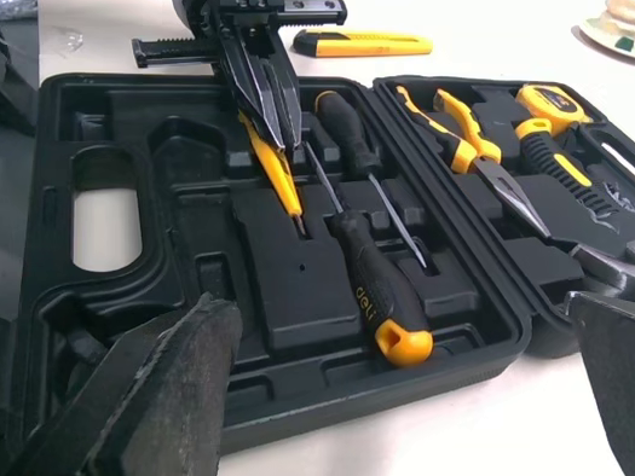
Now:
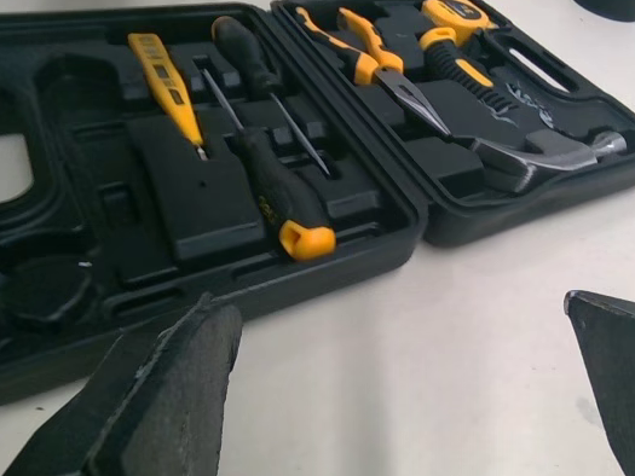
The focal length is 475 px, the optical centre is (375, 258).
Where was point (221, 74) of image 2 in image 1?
[323, 149]
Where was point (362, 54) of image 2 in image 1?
[461, 141]
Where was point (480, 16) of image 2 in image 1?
[576, 109]
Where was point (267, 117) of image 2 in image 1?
[366, 199]
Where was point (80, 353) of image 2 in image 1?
hidden
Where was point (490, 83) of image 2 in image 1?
[588, 183]
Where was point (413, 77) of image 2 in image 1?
[511, 170]
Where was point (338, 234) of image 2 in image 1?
[433, 335]
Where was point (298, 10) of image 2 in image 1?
[398, 89]
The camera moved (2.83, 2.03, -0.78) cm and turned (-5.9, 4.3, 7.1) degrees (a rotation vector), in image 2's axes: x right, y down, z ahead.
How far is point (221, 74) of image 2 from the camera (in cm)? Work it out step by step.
In image 1: (323, 149)
Lens distortion: small
Corrected for the turn = (323, 149) rotated by (5.9, -4.3, -7.1) degrees = (268, 104)
Disparity in x = 268 - 221 = 47 px
Pixels from centre = 268 - 375 = -107 px
Depth = (focal length · move right - pixels from centre · move ahead) / disparity = (475 · 2.83 - (-107) · (-0.78)) / 47 = (1344.25 - 83.46) / 47 = 1260.79 / 47 = 26.8 cm
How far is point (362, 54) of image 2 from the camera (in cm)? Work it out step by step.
In image 1: (461, 141)
Lens distortion: small
Corrected for the turn = (461, 141) rotated by (5.9, -4.3, -7.1) degrees = (408, 81)
Disparity in x = 408 - 362 = 46 px
Pixels from centre = 408 - 375 = 33 px
Depth = (focal length · move right - pixels from centre · move ahead) / disparity = (475 · 2.83 - 33 · (-0.78)) / 46 = (1344.25 - (-25.74)) / 46 = 1369.99 / 46 = 29.8 cm
